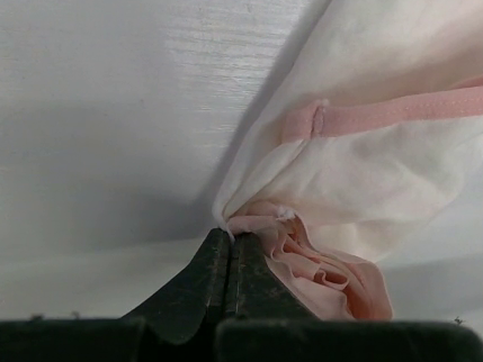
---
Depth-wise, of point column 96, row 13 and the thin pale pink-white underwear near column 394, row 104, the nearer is point column 96, row 13.
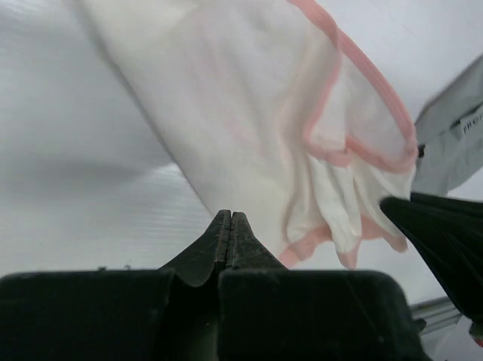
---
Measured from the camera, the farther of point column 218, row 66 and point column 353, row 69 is point column 353, row 69.
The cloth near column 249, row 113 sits 18.2 cm from the camera.
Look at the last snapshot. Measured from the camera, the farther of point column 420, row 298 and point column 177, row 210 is point column 420, row 298.
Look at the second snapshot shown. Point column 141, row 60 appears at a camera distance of 14.1 cm.
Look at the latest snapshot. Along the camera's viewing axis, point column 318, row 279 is 3.3 cm out.
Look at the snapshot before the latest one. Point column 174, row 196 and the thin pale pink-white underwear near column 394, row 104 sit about 7.1 cm from each other.
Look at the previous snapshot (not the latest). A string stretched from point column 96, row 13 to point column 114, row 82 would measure 1.7 cm.
